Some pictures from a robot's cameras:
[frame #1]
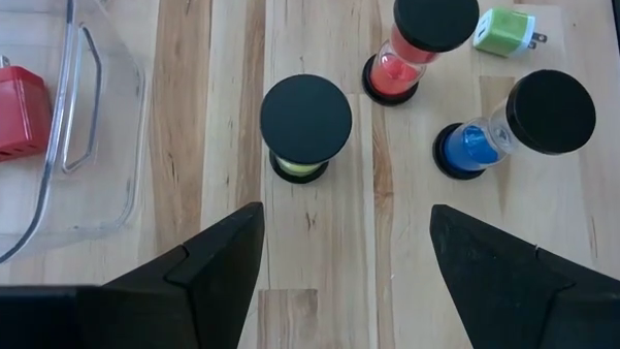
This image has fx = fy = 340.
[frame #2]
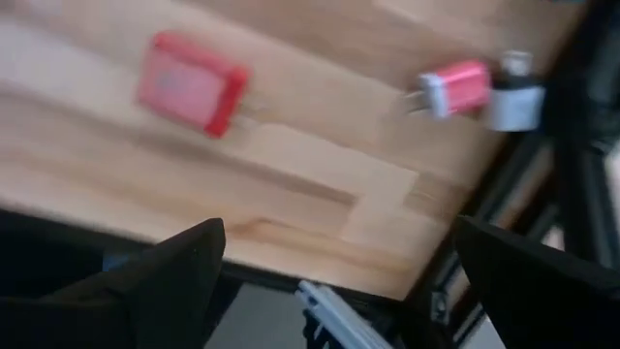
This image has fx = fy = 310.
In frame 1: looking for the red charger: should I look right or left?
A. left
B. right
A
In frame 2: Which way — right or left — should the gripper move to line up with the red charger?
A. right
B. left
B
